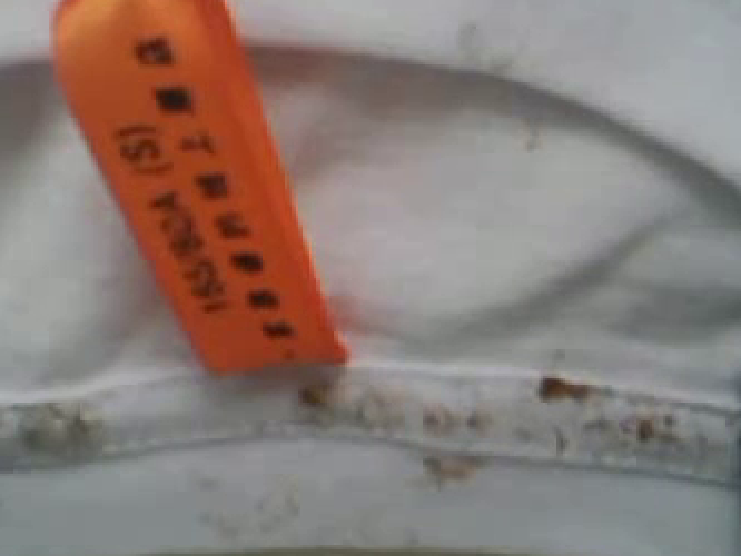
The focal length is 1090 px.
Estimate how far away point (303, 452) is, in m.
0.125
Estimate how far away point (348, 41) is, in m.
0.108
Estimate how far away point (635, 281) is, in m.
0.118
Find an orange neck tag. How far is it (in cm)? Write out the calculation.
Position in the image: (196, 165)
Edges: (115, 201), (272, 142)
Size in pixels = √((272 − 115)² + (201 − 142)²) = 168 px
True size ≈ 1.5 cm
Distance = focal length × true size ÷ size in pixels = 1090 × 1.5 ÷ 168 = 9.7 cm
